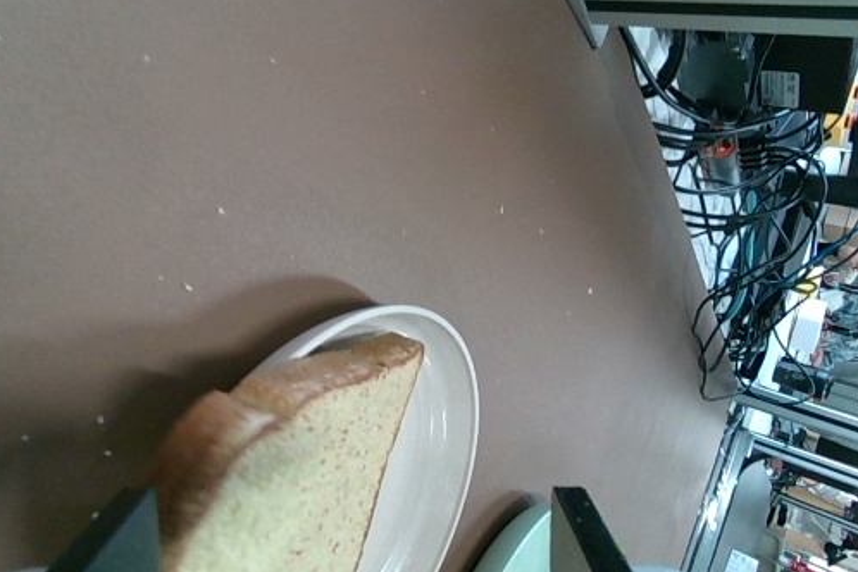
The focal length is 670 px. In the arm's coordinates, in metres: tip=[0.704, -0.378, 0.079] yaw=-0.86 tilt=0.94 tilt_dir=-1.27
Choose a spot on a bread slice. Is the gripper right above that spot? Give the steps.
Bread slice: at (267, 472)
Going straight down, the gripper lands at: (268, 448)
Error right in the image ≈ 0.001 m
Error up in the image ≈ -0.010 m
Image right, in the arm's axes = (cos(yaw), sin(yaw)) = (cos(-0.86), sin(-0.86)) = (0.652, -0.758)
Image up, in the arm's axes = (-sin(yaw), cos(yaw)) = (0.758, 0.652)
Move = error right · image right + error up · image up = 0.001 · (0.652, -0.758) + (-0.010) · (0.758, 0.652) = (-0.007, -0.007) m
New position = tip + move = (0.704, -0.378) + (-0.007, -0.007) = (0.697, -0.385) m
Distance to move = √((-0.007)² + (-0.007)²) = 0.010 m
Lined up (within 0.02 m)? 0.010 < 0.02, so yes
